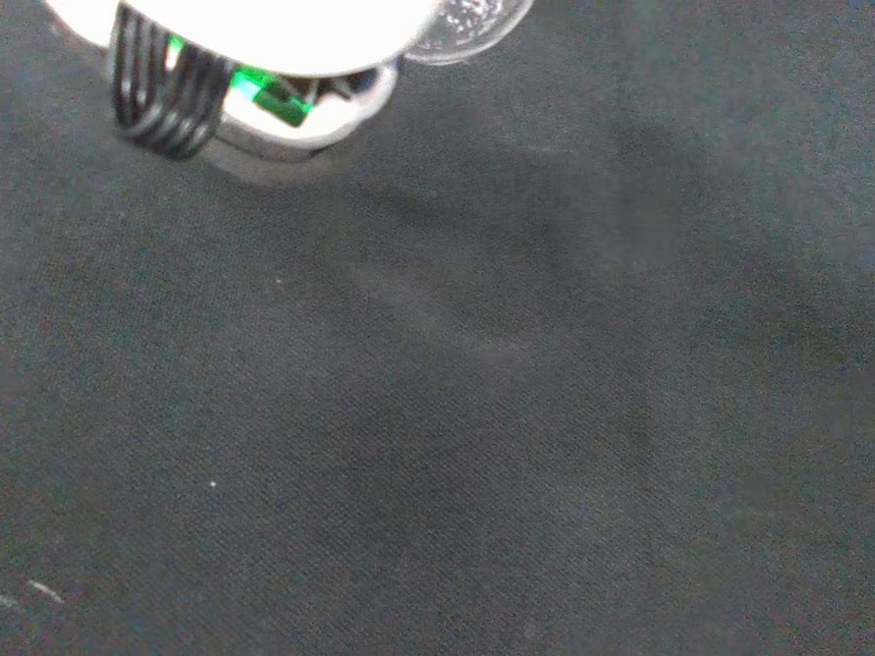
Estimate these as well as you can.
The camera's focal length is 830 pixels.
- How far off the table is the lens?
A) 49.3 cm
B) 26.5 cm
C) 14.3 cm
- C) 14.3 cm
